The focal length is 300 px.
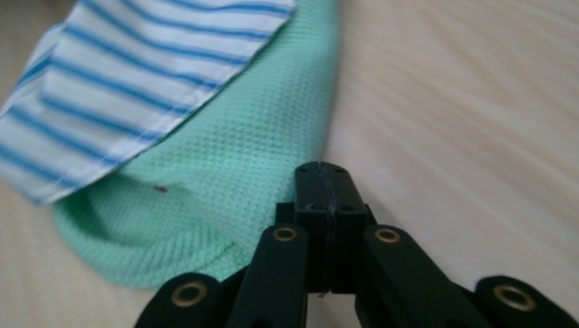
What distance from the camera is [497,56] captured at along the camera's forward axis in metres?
0.139

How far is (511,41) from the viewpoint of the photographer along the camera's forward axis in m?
0.142

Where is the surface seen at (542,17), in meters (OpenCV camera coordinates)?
(0.125, -0.072, 0.146)

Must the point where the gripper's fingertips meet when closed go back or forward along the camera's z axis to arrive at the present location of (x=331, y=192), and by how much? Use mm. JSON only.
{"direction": "back", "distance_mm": 32}

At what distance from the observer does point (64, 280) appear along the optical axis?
0.393 ft

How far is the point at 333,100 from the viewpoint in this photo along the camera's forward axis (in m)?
0.140

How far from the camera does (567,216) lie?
108 mm

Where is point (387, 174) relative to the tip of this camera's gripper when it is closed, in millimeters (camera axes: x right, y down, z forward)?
(32, -2, 10)

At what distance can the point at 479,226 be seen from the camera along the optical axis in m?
0.110

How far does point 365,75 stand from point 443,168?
56 mm

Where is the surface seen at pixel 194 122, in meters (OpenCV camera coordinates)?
(-0.033, -0.014, 0.103)

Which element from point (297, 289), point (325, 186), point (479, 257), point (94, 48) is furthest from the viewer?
point (94, 48)

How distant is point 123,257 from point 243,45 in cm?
10.1

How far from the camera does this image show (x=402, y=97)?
0.136 meters

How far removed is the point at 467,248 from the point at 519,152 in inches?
1.85

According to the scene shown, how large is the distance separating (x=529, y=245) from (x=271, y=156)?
0.097 m

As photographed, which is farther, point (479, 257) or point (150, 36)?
point (150, 36)

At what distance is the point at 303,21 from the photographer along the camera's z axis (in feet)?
0.484

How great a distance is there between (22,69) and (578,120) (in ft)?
0.935

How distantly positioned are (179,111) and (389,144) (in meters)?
0.089

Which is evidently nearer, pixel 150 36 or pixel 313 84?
pixel 313 84

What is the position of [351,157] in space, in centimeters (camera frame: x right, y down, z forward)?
(2.7, -0.3, 12.7)

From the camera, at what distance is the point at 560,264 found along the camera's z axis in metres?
0.102

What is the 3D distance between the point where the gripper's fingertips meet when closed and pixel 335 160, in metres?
0.020

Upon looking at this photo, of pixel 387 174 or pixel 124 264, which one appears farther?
pixel 387 174

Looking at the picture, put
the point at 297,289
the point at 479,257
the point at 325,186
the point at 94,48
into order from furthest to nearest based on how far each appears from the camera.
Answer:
the point at 94,48 → the point at 479,257 → the point at 325,186 → the point at 297,289

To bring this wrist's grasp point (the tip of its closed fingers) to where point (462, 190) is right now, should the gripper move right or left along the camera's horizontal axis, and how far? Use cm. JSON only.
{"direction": "right", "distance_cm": 5.9}
